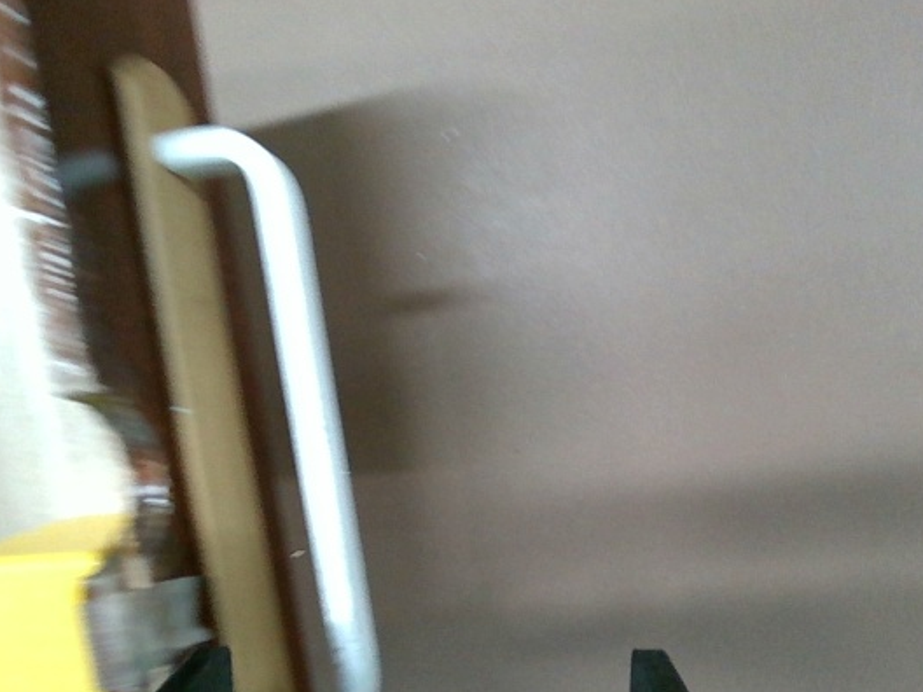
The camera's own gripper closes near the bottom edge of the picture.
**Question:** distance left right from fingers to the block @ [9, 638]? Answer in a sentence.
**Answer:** In the left-right direction, the block @ [9, 638] is displaced from the claw by 10.9 centimeters to the left.

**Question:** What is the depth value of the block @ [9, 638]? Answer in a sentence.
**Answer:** Looking through the camera, the block @ [9, 638] is about 17.1 centimeters away.

